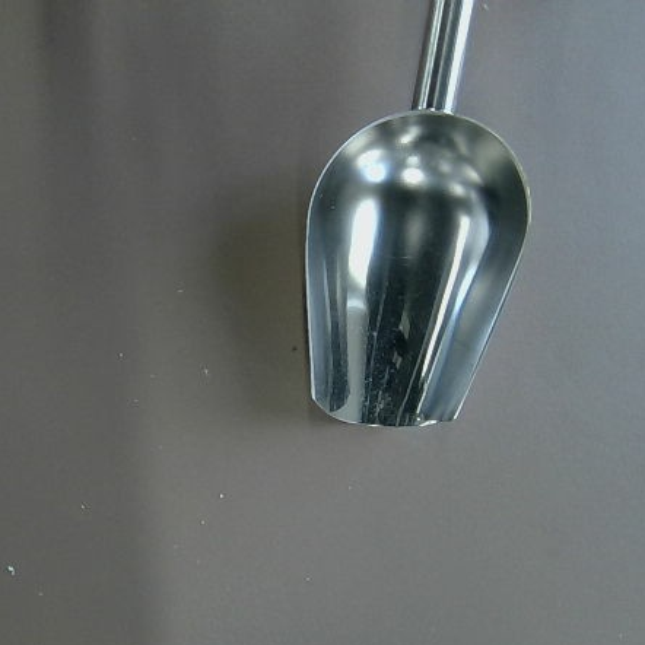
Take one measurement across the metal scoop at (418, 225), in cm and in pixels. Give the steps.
Physical size: about 16.0 cm
Opposite edges: (418, 76), (418, 425)
Size in the image = 425 - 76 = 349 px
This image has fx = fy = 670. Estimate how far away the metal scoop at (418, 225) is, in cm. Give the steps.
Distance = focal length * physical size / size in the image = 670 * 16.0 / 349 = 30.7 cm
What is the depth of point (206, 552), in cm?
34.3
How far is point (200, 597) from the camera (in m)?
0.344
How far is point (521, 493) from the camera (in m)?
0.341
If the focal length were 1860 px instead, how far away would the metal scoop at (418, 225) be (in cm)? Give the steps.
Distance = focal length * physical size / size in the image = 1860 * 16.0 / 349 = 85.3 cm
